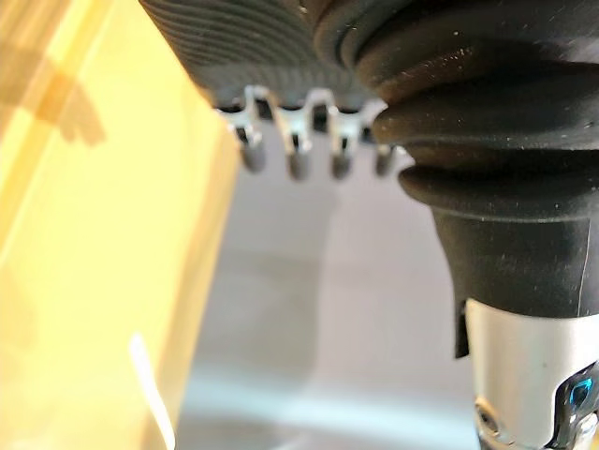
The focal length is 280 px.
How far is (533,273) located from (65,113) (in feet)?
0.667

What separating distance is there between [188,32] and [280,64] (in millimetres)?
24

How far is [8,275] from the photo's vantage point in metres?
0.123

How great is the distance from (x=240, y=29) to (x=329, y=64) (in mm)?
24

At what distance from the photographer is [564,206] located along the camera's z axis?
2.19 inches

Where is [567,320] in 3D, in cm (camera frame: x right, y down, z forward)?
(7.0, 2.4, 7.9)

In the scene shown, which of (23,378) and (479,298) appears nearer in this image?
(479,298)

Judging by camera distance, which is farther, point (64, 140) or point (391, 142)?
point (64, 140)

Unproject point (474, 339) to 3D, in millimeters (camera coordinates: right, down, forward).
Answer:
(55, 36, 97)

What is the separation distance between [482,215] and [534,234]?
0.66 inches

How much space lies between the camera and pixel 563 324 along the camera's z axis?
7.9 centimetres

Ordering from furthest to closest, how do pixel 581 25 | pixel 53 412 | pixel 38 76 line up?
pixel 53 412 → pixel 38 76 → pixel 581 25

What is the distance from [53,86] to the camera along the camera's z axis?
0.130 m

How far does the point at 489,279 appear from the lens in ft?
0.270

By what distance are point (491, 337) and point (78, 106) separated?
21.2 centimetres

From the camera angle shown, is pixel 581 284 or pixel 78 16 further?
pixel 78 16

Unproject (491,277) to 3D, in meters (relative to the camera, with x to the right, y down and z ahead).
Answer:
(0.051, 0.012, 0.081)

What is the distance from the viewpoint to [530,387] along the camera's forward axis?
90 mm

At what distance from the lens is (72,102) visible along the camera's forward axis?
5.66 inches

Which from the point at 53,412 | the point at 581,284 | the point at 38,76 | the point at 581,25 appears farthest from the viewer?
the point at 53,412

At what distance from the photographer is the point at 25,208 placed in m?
0.126

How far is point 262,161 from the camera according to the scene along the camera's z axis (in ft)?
0.460
